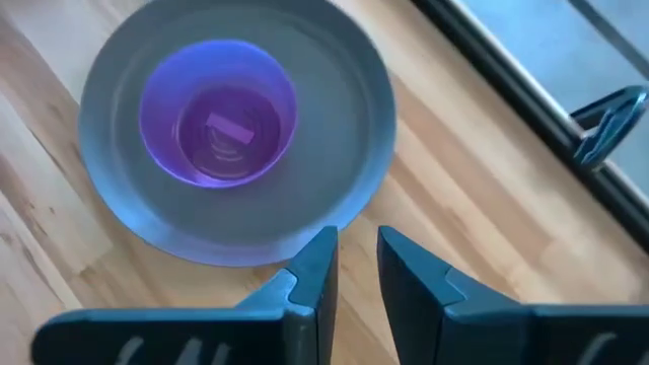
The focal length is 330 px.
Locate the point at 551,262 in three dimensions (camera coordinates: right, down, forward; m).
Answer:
(0.207, 0.072, 0.304)

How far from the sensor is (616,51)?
134.3cm

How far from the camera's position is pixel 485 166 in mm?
315

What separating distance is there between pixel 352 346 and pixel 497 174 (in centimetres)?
20.6

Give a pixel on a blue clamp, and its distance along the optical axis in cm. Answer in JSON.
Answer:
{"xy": [608, 122], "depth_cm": 30.6}

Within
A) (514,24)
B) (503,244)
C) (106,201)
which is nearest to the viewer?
(106,201)

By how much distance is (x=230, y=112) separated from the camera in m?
0.30

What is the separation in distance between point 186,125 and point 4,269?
177mm

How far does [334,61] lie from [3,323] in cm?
34.4

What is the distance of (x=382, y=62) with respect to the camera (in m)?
0.30

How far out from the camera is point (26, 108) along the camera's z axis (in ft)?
0.92

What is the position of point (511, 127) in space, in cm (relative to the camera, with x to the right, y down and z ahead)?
(18.2, -5.7, 32.6)

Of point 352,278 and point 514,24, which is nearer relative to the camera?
point 352,278

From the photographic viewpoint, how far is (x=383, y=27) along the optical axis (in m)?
0.34

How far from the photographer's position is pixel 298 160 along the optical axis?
294 mm

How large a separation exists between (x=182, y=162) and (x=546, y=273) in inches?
13.33

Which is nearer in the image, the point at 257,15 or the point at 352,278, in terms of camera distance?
the point at 352,278

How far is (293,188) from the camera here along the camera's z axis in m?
0.29
